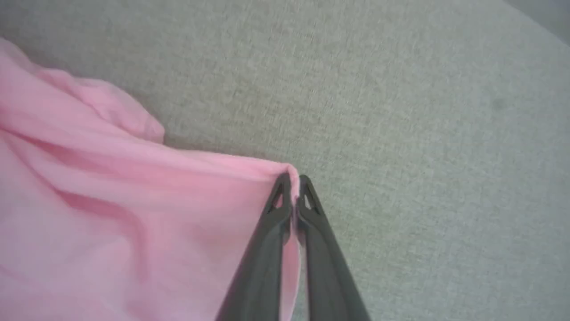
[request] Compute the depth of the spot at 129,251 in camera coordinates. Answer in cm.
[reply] 11.2 centimeters
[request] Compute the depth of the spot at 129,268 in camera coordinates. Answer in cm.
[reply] 11.1 centimeters
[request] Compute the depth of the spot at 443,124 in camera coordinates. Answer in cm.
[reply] 14.6 centimeters
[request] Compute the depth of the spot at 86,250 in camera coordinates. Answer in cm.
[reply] 10.5 centimeters
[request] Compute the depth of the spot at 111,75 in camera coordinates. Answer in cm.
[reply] 11.1 centimeters
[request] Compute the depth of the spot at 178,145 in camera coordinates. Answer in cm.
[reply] 11.4 centimeters
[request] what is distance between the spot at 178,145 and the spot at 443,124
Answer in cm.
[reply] 16.5 centimeters
